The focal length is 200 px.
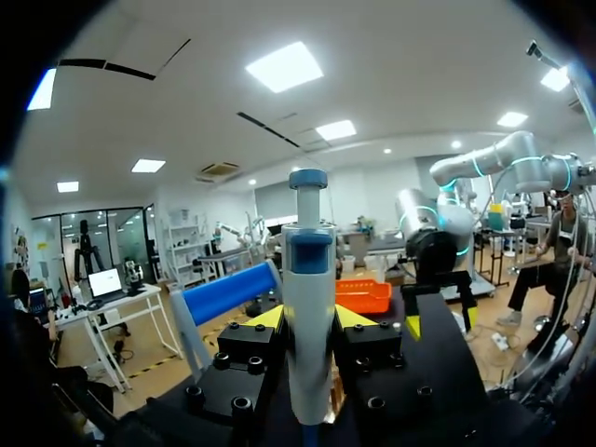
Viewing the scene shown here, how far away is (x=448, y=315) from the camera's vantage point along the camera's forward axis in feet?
1.630

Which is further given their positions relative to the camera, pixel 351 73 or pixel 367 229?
pixel 367 229

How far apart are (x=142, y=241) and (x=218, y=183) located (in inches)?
112.92

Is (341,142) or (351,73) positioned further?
(341,142)

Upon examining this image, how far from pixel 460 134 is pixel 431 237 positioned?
4.504 meters

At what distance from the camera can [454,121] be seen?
2.467 m

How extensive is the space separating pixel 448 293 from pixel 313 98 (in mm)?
2878

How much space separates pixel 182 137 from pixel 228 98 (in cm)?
107.0

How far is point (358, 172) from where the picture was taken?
515.4cm

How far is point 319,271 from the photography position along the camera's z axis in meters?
0.079

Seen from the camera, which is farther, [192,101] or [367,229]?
[367,229]

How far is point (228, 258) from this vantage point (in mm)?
3264

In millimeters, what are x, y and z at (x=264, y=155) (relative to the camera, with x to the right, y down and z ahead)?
(-910, -1607, 3834)

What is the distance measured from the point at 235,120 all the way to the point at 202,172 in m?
2.201

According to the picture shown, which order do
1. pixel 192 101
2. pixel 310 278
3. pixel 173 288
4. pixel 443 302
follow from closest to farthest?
pixel 310 278 → pixel 443 302 → pixel 192 101 → pixel 173 288

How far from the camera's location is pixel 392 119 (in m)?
2.725

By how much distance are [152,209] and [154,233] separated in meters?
0.658

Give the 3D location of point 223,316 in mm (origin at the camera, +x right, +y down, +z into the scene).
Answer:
(-1180, 1171, 2439)

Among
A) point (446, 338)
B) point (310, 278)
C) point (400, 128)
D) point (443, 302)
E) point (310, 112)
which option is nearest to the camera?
point (310, 278)

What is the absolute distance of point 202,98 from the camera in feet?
5.146

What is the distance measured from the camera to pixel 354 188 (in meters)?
5.236

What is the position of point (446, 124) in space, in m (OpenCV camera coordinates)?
(2.631, -2.067, 2.637)

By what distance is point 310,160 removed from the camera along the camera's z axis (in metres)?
4.393
